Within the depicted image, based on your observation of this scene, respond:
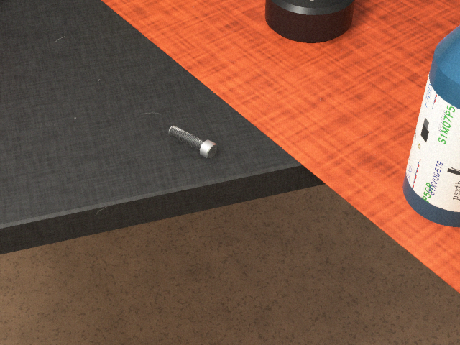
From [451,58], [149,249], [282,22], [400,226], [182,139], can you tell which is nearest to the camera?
[451,58]

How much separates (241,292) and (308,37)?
83.5 cm

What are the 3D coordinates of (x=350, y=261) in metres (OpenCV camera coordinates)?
(0.233, 0.174, 1.459)

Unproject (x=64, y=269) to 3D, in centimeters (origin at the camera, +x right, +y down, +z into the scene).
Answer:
(-31.7, 18.6, 144.0)

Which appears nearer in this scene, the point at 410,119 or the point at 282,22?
the point at 410,119

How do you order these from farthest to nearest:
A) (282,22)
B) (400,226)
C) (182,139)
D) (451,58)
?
1. (282,22)
2. (182,139)
3. (400,226)
4. (451,58)

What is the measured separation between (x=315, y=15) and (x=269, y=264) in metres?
0.882

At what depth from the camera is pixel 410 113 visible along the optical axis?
0.585 meters

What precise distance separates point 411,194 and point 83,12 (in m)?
0.349

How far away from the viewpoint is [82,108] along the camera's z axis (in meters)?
0.588

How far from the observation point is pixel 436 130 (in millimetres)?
460

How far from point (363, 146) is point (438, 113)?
0.358 feet

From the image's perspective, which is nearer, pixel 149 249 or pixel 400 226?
pixel 400 226

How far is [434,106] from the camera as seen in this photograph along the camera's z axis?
0.454 metres

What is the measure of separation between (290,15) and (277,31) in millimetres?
25

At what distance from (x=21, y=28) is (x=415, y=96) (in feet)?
1.135

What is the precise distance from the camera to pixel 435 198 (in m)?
0.490

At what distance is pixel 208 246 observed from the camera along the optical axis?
4.866 feet

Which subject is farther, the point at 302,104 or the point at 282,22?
the point at 282,22

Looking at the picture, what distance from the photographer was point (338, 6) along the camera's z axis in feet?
2.071

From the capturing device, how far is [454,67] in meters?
0.431

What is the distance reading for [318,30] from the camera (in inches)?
25.11

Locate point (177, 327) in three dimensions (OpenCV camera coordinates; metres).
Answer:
(-0.094, 0.278, 1.350)
